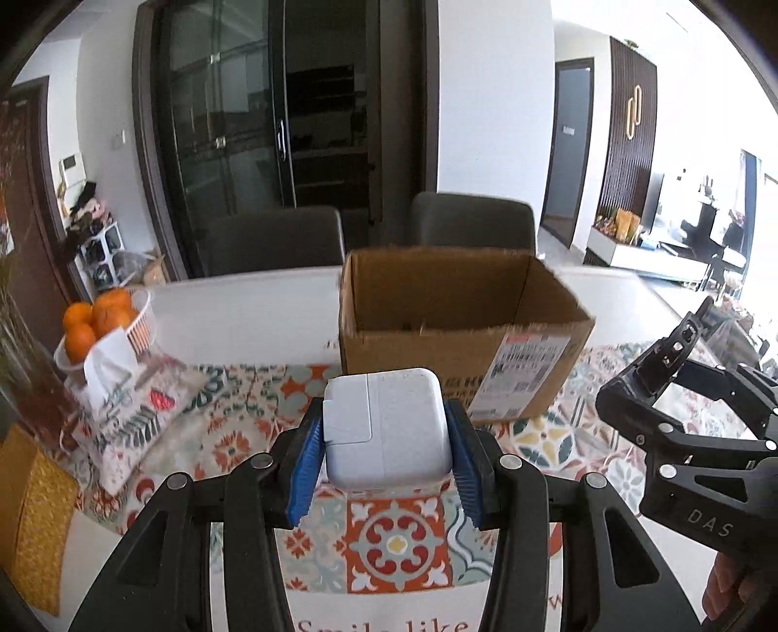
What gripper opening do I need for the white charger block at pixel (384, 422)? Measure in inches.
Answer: My estimate is 1.7 inches.
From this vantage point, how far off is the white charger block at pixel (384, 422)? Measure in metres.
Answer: Close to 0.100 metres.
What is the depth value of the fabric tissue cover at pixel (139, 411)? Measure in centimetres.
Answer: 27.2 centimetres.
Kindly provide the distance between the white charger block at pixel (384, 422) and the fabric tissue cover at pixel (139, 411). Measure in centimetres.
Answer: They're about 36.2 centimetres apart.
